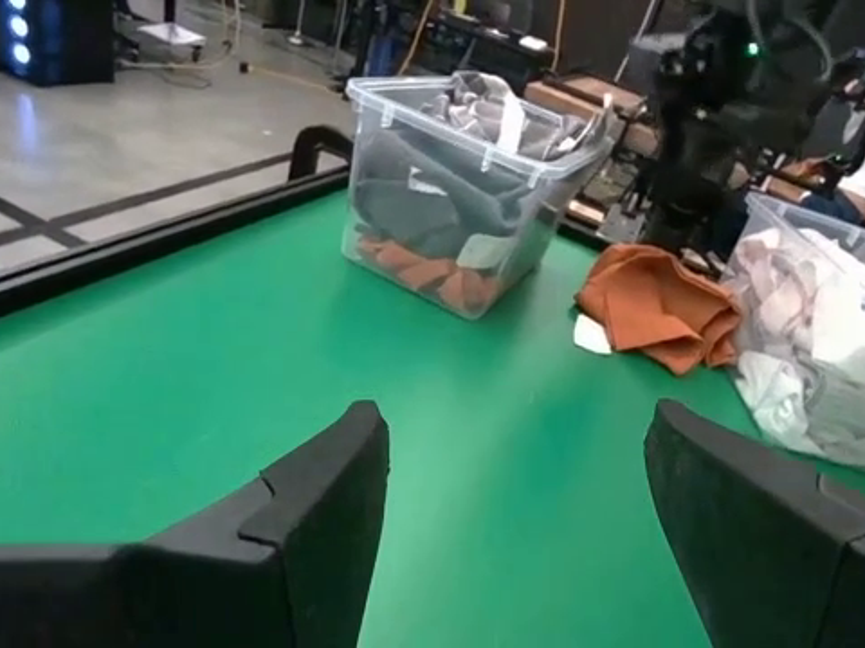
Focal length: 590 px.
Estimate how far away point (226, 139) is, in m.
3.24
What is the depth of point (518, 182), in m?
0.40
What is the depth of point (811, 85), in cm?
48.3
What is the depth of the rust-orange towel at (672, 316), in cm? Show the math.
Physical span: about 15.9 cm
Opposite edges: (589, 275), (735, 347)
Span in the image = sqrt((735 - 589)^2 + (347 - 275)^2) = 163 px
Depth = focal length * physical span / span in the image = 590 * 15.9 / 163 = 57.6 cm
